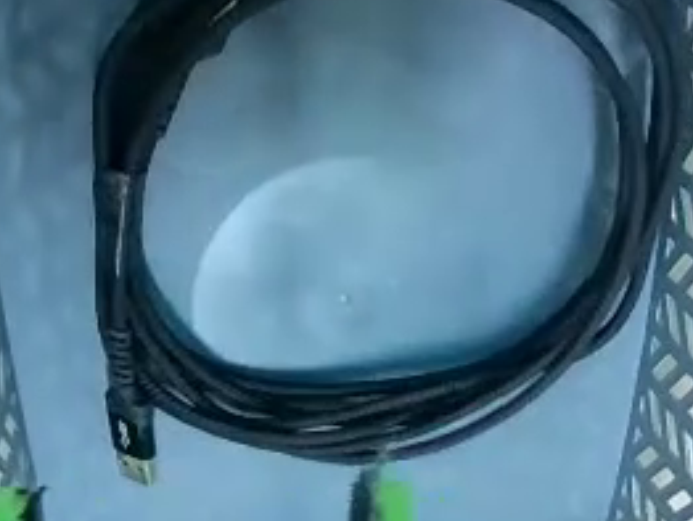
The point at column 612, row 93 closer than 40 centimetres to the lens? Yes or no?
Yes.
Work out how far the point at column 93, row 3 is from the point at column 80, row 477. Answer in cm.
14.9 centimetres.
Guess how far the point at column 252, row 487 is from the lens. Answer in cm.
30.6 centimetres.
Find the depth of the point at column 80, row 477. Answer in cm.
29.2 centimetres.
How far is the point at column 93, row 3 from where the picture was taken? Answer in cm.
23.3 centimetres.
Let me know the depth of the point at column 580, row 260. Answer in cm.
29.0 centimetres.
